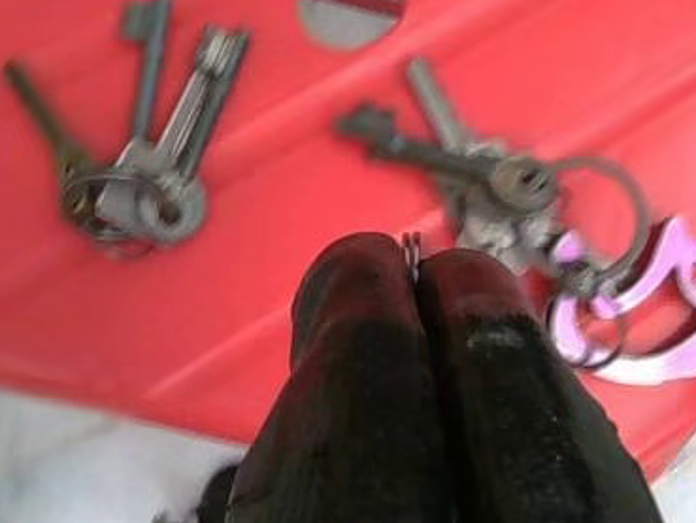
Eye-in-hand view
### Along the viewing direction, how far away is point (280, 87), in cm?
20.8 cm.

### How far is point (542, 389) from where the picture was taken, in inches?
2.5 in.

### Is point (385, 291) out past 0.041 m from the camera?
Yes.

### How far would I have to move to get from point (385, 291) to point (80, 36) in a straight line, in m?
0.160 m.

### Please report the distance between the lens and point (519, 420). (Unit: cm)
6.1 cm.

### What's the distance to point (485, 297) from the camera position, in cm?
7.5 cm.

